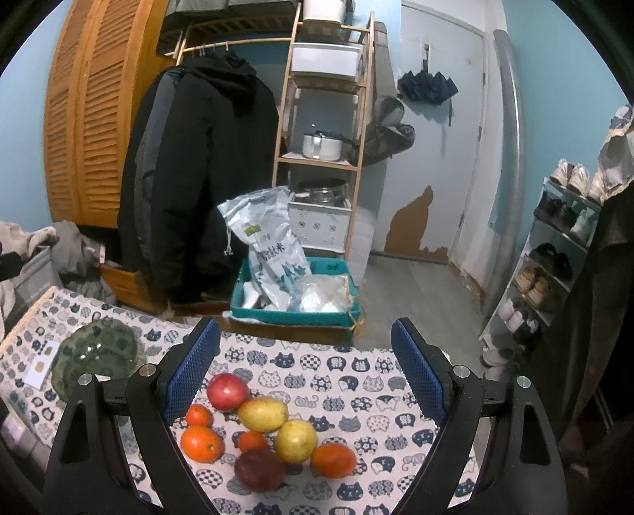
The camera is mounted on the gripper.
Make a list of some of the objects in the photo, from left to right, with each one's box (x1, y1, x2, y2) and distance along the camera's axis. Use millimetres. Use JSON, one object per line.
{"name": "black jacket", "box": [151, 52, 278, 301], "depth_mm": 631}
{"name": "orange fruit", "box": [180, 426, 224, 463], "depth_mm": 244}
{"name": "orange fruit", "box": [185, 404, 213, 427], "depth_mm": 297}
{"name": "red apple", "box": [207, 373, 250, 412], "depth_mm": 325}
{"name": "teal plastic basket", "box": [231, 258, 361, 328], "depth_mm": 866}
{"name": "yellow fruit", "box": [237, 397, 288, 433], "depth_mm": 307}
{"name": "orange fruit", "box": [237, 431, 268, 452], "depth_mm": 280}
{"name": "yellow fruit", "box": [275, 420, 317, 464], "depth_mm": 275}
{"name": "white storage box", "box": [289, 194, 351, 254], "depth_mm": 854}
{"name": "white storage box", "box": [291, 43, 363, 81], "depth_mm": 593}
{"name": "orange fruit", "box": [311, 443, 357, 479], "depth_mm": 251}

